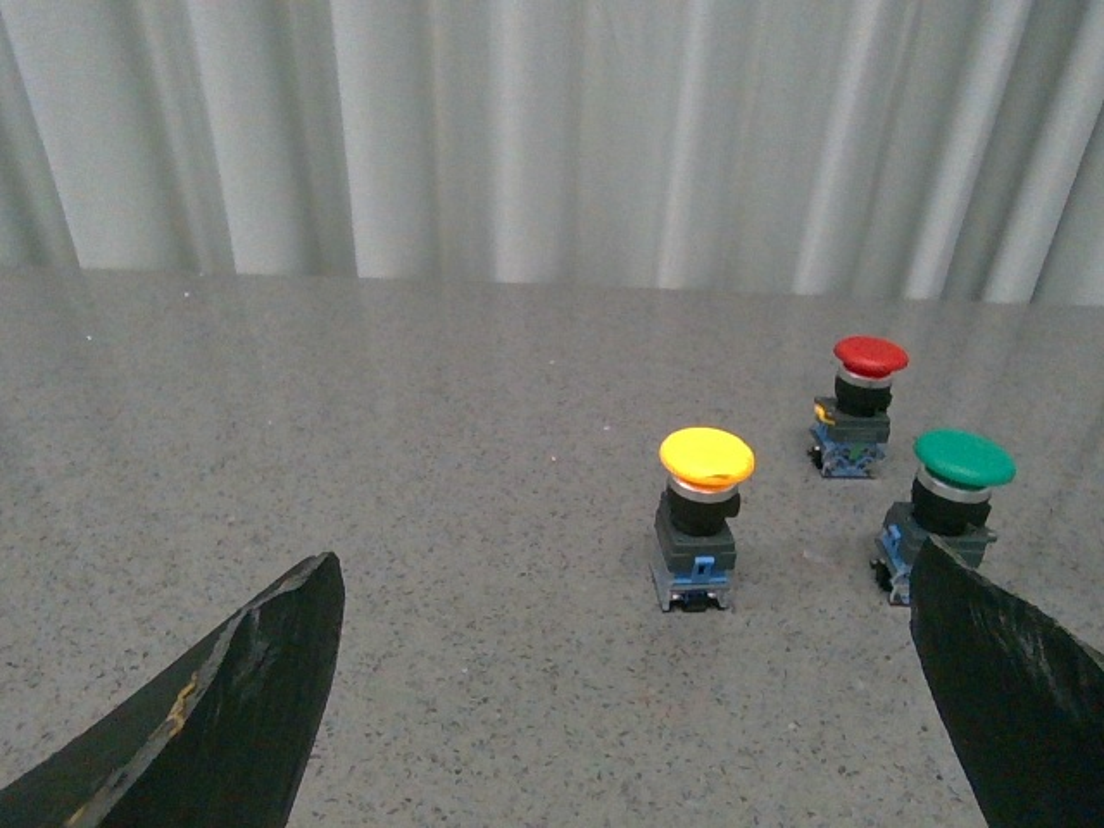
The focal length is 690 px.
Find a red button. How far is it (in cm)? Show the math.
Position in the image: (871, 357)
Endpoints: (839, 357), (908, 357)
Size in pixels = 908 − 839 = 69 px
Actual size ≈ 3.6 cm
Depth = focal length × actual size / size in pixels = 690 × 3.6 / 69 = 36.0 cm
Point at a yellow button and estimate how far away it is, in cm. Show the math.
Position in the image: (708, 457)
Endpoints: (661, 444), (752, 470)
Size in pixels = √((752 − 661)² + (470 − 444)²) = 95 px
Actual size ≈ 3.9 cm
Depth = focal length × actual size / size in pixels = 690 × 3.9 / 95 = 28.3 cm
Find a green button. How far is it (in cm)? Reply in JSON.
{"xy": [968, 461], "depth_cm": 27.7}
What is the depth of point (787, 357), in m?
0.549
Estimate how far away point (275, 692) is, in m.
0.079
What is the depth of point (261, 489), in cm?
38.0
